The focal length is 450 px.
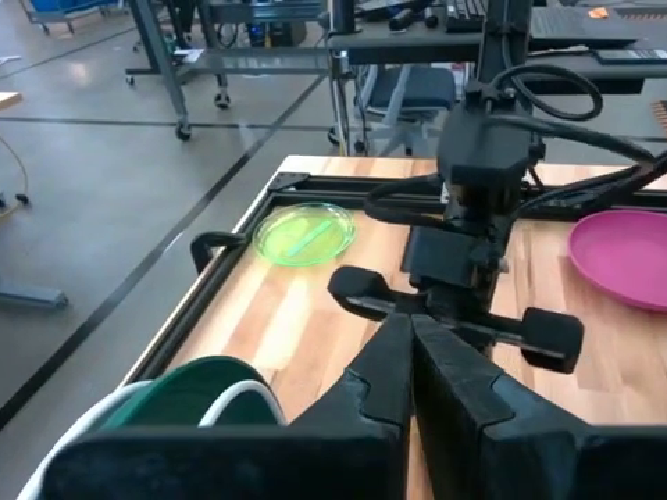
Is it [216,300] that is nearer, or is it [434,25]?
[216,300]

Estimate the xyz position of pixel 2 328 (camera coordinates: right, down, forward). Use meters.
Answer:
(-1.330, 0.317, 1.906)

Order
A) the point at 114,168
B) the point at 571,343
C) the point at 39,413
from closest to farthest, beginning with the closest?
the point at 571,343
the point at 39,413
the point at 114,168

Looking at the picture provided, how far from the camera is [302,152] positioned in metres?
2.854

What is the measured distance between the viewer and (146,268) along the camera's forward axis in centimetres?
211.3

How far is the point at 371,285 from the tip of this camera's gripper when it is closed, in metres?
0.236

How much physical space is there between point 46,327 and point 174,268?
1.736ft

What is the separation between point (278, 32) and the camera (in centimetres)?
352.7

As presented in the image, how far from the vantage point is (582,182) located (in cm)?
67.8

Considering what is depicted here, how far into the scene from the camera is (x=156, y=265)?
2123 mm

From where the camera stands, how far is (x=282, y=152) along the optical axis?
2.883 meters

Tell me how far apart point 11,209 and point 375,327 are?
2.853 meters

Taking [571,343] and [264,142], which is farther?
[264,142]

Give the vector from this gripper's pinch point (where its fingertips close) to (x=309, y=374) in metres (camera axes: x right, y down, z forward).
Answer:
(-0.045, 0.117, 0.390)

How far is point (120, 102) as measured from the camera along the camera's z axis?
3896 mm

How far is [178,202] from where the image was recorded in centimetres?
254.6

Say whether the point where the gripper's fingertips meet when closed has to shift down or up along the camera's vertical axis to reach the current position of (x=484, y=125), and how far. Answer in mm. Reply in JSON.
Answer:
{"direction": "up", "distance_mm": 102}

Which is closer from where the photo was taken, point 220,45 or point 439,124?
point 439,124

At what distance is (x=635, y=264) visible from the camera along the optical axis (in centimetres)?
56.5

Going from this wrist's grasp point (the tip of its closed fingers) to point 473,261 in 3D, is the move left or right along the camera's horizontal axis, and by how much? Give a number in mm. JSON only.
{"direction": "right", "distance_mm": 68}

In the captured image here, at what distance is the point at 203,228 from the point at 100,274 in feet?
1.641

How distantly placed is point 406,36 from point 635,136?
7.773 feet

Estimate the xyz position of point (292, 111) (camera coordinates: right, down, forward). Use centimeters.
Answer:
(-29.6, -102.5, 338.1)

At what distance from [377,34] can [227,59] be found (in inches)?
103.05

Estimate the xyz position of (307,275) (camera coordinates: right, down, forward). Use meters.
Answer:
(-0.034, 0.036, 0.633)

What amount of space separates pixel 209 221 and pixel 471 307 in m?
2.191

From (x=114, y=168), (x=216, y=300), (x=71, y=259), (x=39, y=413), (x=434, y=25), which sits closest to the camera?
(x=216, y=300)
